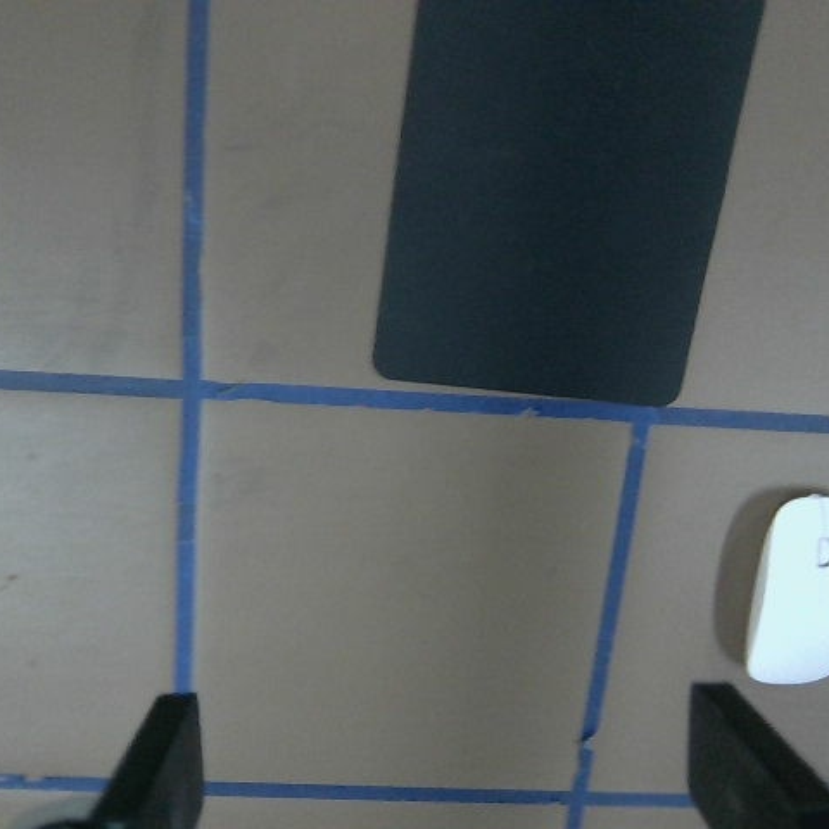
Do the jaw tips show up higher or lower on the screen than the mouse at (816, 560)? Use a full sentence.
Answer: In the 2D image, the jaw tips appear lower than the mouse at (816, 560).
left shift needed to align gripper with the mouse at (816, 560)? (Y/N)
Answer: N
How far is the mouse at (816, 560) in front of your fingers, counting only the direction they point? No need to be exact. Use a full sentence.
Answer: Depth-wise, along the approach, the mouse at (816, 560) lies in front of the fingers by 26 cm.
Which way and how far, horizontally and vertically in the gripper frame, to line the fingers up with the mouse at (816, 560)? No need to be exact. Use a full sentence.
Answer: To line the gripper up with the mouse at (816, 560) in its own frame, it should move 22 cm to the right and 5 cm down.
